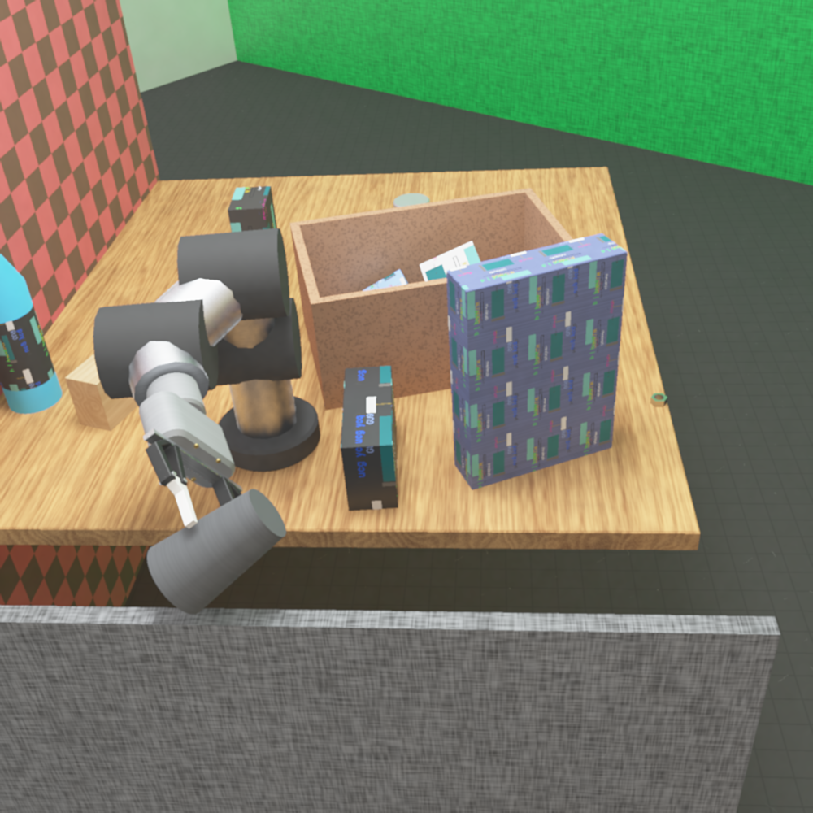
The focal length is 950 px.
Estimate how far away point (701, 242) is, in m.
2.967
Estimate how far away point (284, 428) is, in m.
1.223
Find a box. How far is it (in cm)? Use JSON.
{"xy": [534, 357], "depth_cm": 108.5}
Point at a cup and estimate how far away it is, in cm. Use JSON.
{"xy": [215, 550], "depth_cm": 82.2}
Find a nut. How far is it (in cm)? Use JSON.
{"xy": [658, 400], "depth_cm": 127.4}
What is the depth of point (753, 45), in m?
3.172
